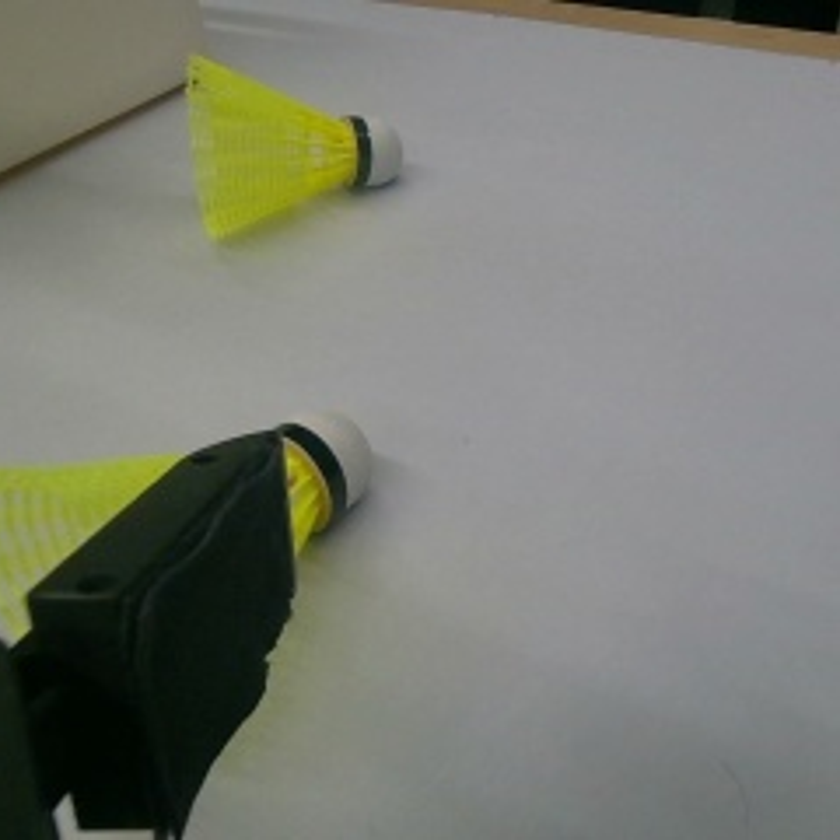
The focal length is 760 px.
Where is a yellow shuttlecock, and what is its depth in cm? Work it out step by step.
Pixel: (281, 152)
Edges: (192, 149), (387, 127)
Apparent size = sqrt((387 - 192)^2 + (149 - 127)^2) = 196 px
Physical size: about 7.4 cm
Distance from the camera = focal length * physical size / apparent size = 760 * 7.4 / 196 = 28.7 cm
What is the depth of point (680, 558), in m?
0.18
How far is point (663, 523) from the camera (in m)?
0.19
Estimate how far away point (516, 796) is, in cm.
14.4
